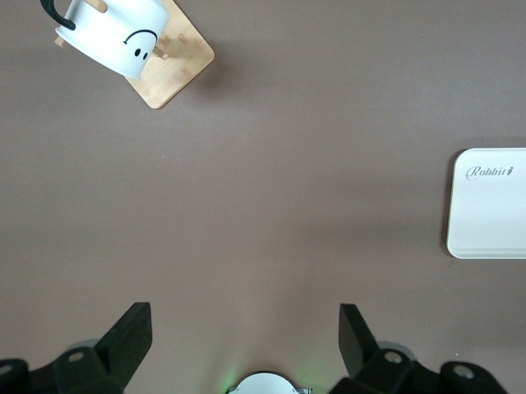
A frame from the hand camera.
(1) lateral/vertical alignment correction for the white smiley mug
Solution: Go 14.3 centimetres left and 21.8 centimetres up.
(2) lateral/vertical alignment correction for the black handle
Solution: Go 19.6 centimetres left and 22.8 centimetres up.
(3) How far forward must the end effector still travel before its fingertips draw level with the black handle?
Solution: Roughly 16.3 centimetres.
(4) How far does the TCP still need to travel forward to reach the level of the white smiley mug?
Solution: 18.7 centimetres or so.
